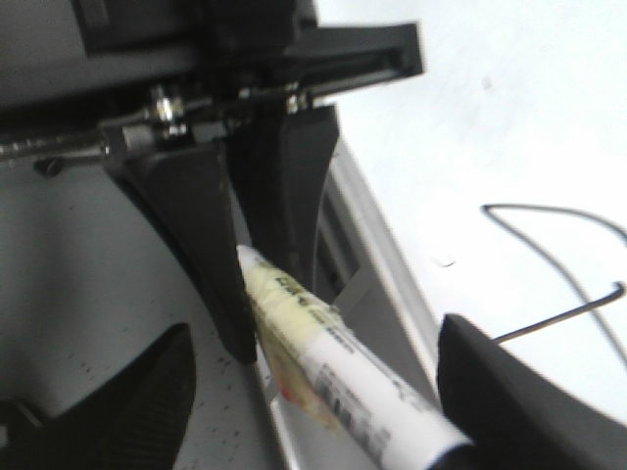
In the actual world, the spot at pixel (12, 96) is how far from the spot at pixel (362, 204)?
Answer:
~24.3 cm
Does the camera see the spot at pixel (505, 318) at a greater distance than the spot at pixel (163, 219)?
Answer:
Yes
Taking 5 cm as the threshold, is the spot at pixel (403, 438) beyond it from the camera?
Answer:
Yes
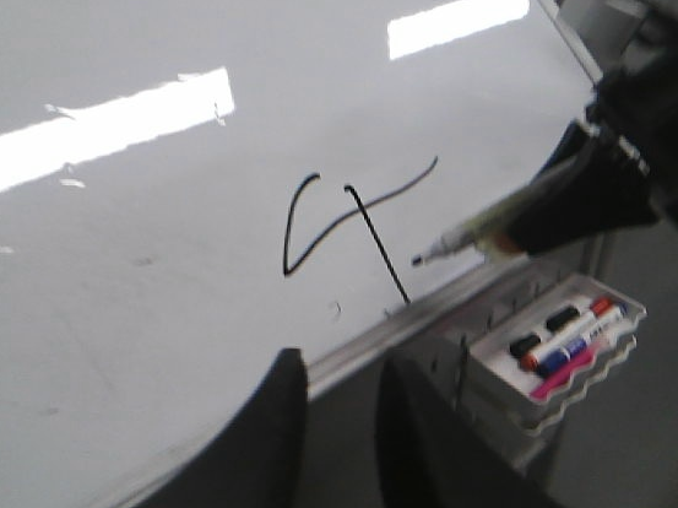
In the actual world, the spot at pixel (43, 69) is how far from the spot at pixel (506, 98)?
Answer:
~36.0 cm
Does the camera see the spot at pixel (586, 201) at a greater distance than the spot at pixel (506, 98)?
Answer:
No
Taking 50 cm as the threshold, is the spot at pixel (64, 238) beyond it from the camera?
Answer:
No
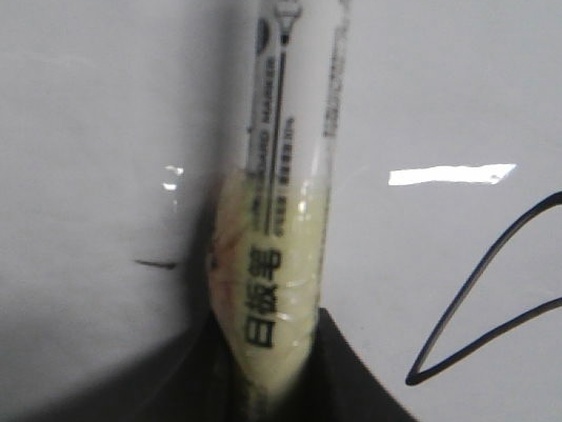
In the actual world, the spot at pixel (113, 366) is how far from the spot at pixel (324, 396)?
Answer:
~5.6 cm
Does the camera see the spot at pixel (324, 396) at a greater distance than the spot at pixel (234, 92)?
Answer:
No
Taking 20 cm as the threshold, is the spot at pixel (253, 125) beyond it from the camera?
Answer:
No
